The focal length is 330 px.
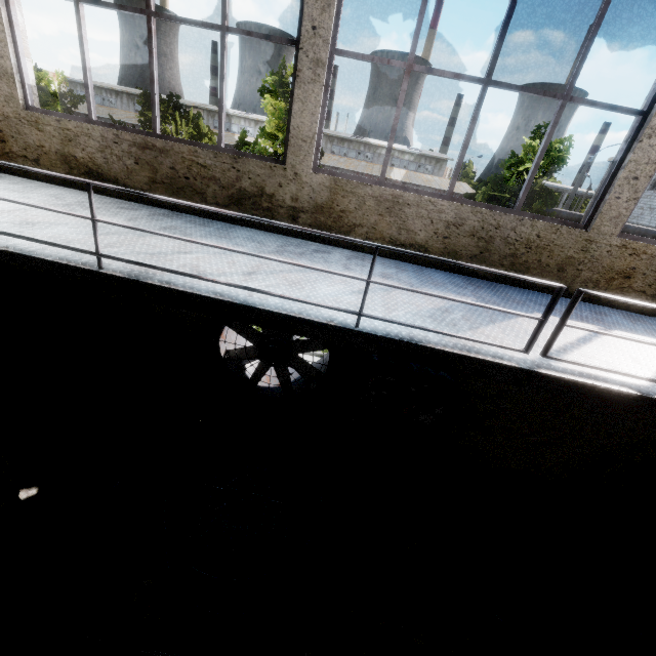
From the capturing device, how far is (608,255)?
14.4ft

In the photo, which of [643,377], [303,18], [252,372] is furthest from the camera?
[252,372]

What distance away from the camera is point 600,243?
171 inches

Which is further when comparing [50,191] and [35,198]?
[50,191]

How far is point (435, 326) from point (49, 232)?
149 inches

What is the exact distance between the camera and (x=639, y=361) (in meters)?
3.10

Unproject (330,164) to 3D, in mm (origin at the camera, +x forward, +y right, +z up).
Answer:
(23922, 187, 11924)

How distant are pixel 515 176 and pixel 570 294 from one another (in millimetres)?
17443

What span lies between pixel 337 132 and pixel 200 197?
49.0 meters

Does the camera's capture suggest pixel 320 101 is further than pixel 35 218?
Yes

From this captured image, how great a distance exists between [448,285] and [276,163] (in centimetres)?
283

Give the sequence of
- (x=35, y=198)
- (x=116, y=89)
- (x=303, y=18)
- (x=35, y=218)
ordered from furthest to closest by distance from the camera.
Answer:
(x=116, y=89) > (x=35, y=198) > (x=303, y=18) > (x=35, y=218)

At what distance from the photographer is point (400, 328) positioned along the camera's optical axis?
2742 mm

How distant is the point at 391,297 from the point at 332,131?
167 ft

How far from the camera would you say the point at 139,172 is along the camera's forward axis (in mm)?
4695

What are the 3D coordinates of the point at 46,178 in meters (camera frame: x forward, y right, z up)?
(4.91, -4.21, 2.23)

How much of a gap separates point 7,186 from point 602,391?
7.08 m

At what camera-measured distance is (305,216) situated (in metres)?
4.67

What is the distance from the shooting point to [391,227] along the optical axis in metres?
4.58

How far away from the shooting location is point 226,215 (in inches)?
189

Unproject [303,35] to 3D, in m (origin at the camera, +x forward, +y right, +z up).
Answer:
(3.78, -0.28, 3.37)

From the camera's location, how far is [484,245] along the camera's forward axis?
4.53 metres

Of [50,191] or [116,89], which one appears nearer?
[50,191]
